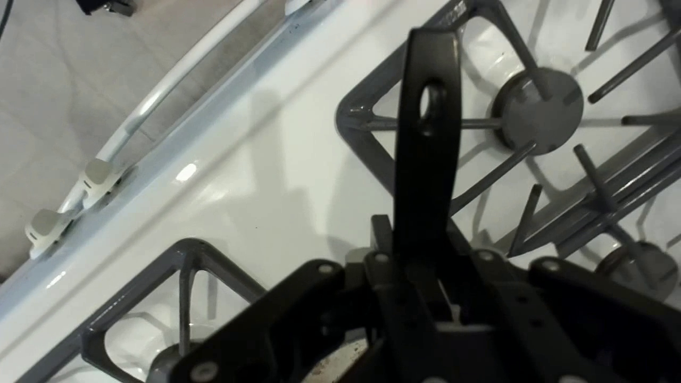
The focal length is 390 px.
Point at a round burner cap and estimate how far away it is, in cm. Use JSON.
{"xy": [540, 120], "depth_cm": 31.1}
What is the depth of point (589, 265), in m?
0.39
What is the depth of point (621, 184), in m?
0.34
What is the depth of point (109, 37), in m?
1.09
